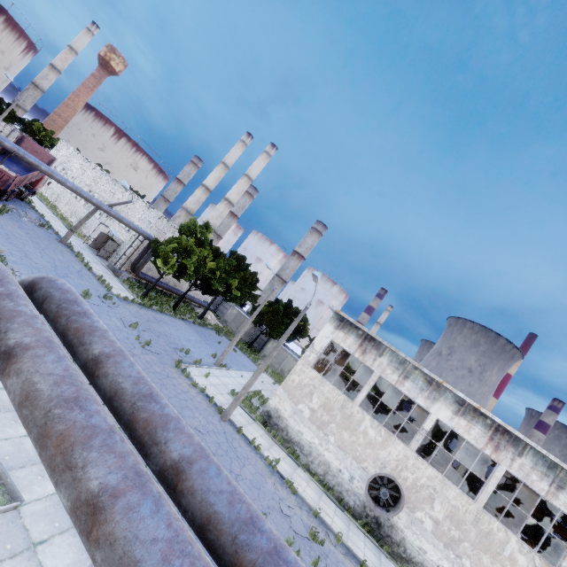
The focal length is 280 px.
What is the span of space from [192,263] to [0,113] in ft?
233

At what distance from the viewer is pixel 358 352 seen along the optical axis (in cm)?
2039

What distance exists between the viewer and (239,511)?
293 centimetres

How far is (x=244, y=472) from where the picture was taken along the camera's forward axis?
1384 cm

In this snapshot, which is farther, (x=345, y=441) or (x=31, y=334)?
(x=345, y=441)

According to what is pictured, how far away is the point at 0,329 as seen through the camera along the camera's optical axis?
3.13m

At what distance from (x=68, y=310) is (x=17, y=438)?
6.69 m

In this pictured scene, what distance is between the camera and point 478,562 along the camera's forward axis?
1531 cm

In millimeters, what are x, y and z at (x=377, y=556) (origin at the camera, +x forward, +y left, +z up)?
(15336, -5104, -14785)

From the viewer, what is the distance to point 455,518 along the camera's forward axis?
1611cm

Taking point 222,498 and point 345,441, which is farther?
point 345,441

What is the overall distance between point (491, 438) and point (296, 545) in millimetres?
12916

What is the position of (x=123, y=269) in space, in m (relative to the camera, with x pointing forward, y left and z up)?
(31.98, 18.04, 1.55)

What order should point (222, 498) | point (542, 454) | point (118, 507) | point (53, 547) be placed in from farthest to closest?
point (542, 454), point (53, 547), point (222, 498), point (118, 507)

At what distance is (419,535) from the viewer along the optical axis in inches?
643

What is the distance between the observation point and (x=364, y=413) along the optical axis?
19062 millimetres

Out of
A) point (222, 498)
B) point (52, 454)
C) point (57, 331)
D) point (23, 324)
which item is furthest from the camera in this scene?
point (57, 331)

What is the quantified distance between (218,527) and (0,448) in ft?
27.5

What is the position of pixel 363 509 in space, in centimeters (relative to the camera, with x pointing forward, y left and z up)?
(1742, -493, -1391)

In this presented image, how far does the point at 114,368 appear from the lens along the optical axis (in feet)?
12.5

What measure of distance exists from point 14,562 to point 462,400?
20.6m

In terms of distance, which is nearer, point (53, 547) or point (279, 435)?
point (53, 547)

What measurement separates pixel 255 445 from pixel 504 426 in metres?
14.6
